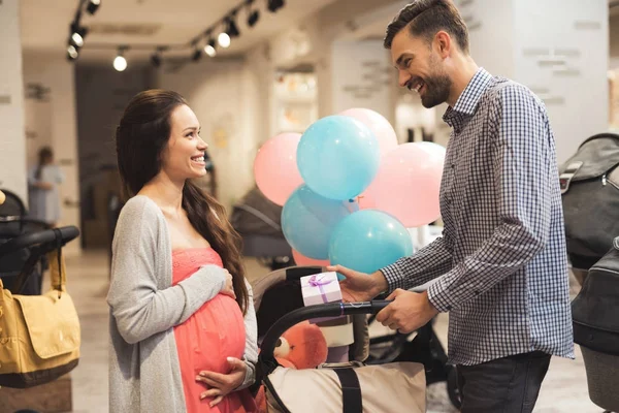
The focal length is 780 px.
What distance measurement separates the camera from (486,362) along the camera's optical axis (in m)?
1.79

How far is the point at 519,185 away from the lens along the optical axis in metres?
1.67

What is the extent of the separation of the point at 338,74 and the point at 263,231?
13.0ft

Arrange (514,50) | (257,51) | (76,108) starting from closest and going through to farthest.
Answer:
(514,50), (257,51), (76,108)

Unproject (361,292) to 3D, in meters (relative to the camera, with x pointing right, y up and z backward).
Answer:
(0.15, -0.24, -2.19)

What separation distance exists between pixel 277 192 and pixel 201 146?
1502mm

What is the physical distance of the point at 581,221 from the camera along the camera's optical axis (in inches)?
109

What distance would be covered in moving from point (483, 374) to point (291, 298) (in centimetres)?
104

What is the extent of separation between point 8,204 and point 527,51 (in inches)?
168

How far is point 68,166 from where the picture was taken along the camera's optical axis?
1423 centimetres

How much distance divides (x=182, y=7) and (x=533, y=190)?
9.53m

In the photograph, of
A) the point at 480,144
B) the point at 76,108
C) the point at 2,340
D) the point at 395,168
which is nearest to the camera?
the point at 480,144

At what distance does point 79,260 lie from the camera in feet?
42.1

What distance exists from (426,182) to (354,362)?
128cm

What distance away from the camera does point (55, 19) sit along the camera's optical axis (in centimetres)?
1098

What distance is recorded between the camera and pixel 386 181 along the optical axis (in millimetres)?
3314

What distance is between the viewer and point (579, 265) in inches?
114

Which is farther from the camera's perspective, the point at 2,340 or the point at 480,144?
the point at 2,340

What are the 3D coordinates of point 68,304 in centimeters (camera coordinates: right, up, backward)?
(-95, -38, -305)

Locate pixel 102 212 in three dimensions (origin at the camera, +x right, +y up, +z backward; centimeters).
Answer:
(-430, -12, -1609)

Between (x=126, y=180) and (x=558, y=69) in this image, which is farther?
(x=558, y=69)

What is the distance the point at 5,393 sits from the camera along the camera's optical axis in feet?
13.1

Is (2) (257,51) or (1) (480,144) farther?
(2) (257,51)
